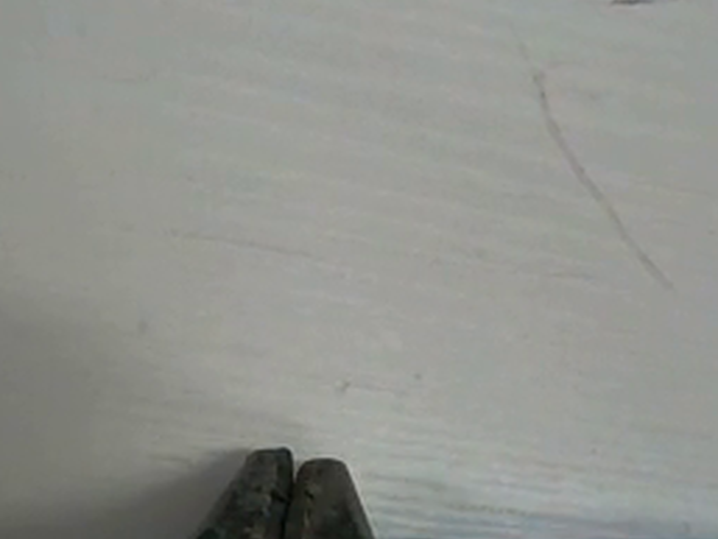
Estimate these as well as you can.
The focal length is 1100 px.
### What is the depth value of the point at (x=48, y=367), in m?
About 0.147 meters

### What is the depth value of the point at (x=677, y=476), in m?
About 0.169 meters

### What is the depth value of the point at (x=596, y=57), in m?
About 0.181 meters

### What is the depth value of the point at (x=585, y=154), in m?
About 0.177 meters

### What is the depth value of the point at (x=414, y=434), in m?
About 0.159 meters

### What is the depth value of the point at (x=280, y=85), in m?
About 0.165 meters

